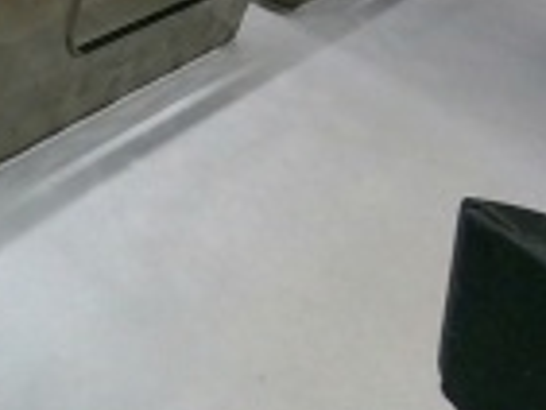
How far is the spot at pixel 230,234 beyond the spot at pixel 458,346 as seen from the camera?
Answer: roughly 14.3 centimeters
Need depth of the spot at pixel 485,342 from the camera.
Answer: roughly 10.1 centimeters
Does the spot at pixel 261,36 or the spot at pixel 133,392 sit farther from the camera?
Answer: the spot at pixel 261,36
